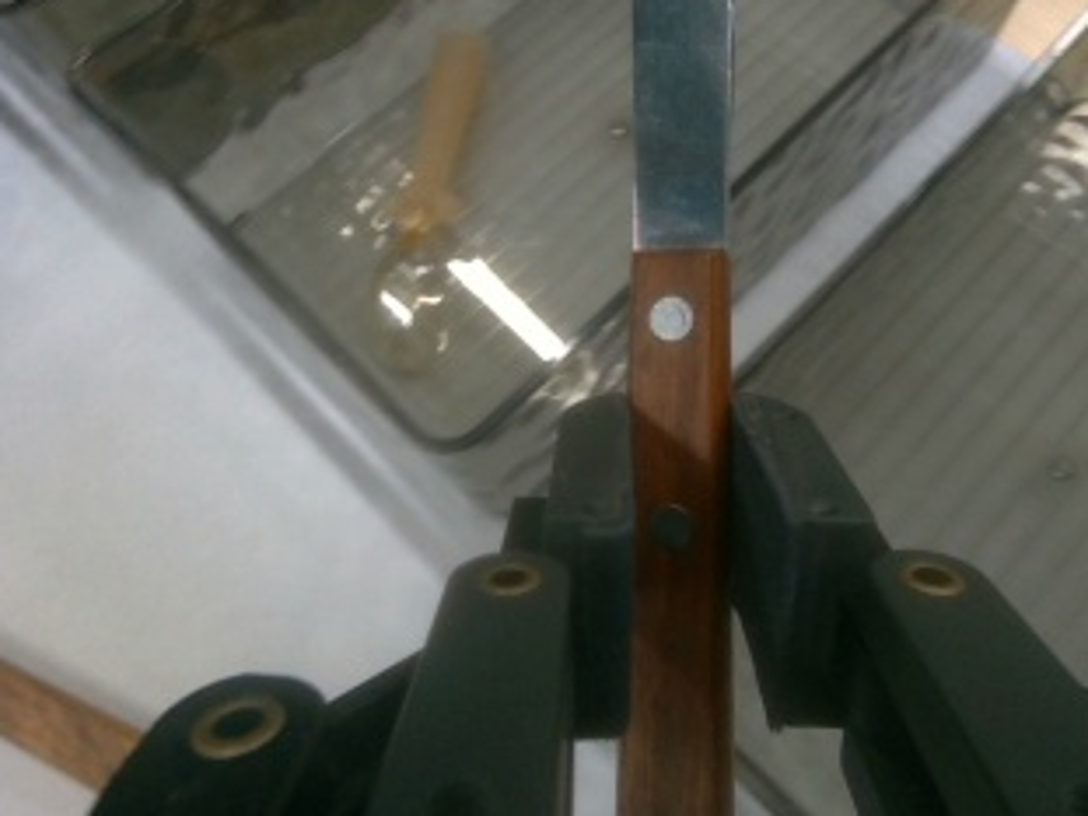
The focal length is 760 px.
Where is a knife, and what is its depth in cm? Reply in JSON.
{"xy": [676, 744], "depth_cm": 8.3}
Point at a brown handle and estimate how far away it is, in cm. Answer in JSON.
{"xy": [75, 737], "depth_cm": 19.9}
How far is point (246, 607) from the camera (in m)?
0.22
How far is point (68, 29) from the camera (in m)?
0.21
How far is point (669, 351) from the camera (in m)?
0.09
